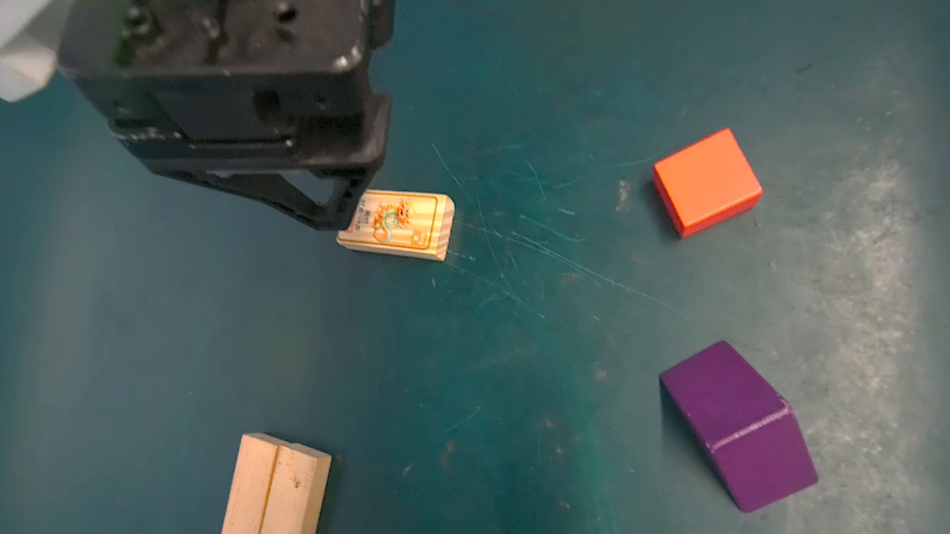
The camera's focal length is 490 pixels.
the purple block at (743, 420) width across (inches) = 1.2
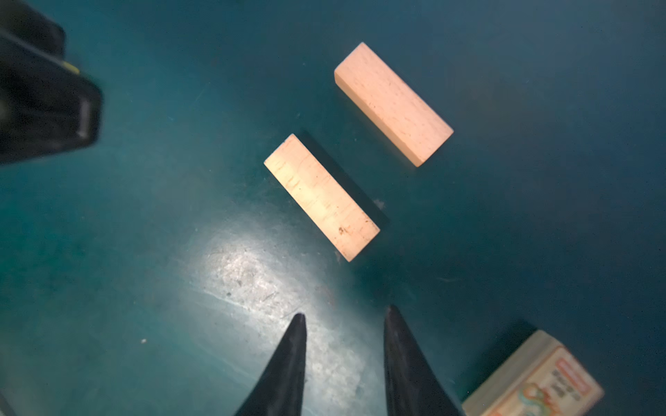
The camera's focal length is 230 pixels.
the pale plank at (310, 185) width across (inches) = 1.0
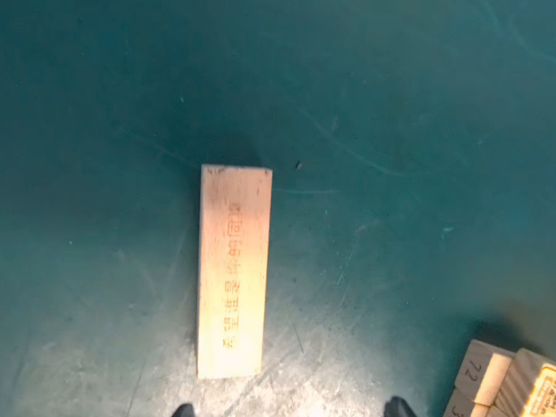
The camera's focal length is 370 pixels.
the plank at (234, 219) width across (inches) = 1.0
